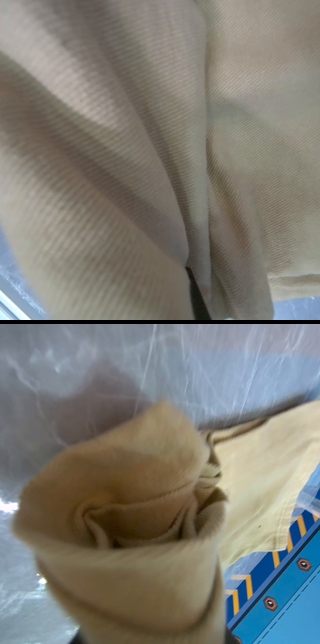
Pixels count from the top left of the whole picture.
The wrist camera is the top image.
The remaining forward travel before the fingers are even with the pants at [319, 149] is three centimetres.
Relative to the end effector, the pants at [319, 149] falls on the right.
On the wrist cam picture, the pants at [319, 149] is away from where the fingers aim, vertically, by five centimetres up.
